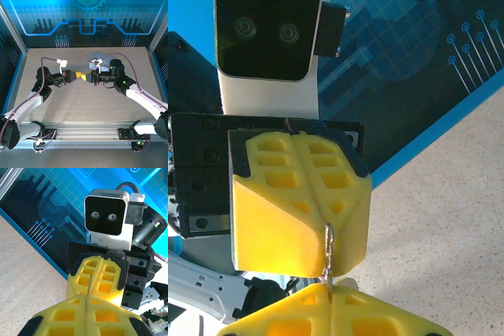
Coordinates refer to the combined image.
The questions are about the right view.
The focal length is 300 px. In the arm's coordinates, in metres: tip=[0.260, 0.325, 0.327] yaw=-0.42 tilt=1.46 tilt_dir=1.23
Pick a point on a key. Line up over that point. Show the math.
Key: at (327, 249)
Spot straight below the gripper: (331, 300)
Offset right in the picture ≈ 0.010 m
Offset up in the picture ≈ 0.004 m
Picture right, in the arm's axes = (cos(yaw), sin(yaw)) = (cos(-0.42), sin(-0.42)) = (0.913, -0.408)
Picture up, in the arm's axes = (-sin(yaw), cos(yaw)) = (0.408, 0.913)
Move = offset right · picture right + offset up · picture up = 0.010 · (0.913, -0.408) + 0.004 · (0.408, 0.913) = (0.011, 0.000) m
New position = tip + move = (0.260, 0.325) + (0.011, 0.000) = (0.271, 0.325) m
Length of the move = √(0.011² + 0.000²) = 0.011 m
Lined up before the move (within 0.02 m)? 0.011 < 0.02, so yes
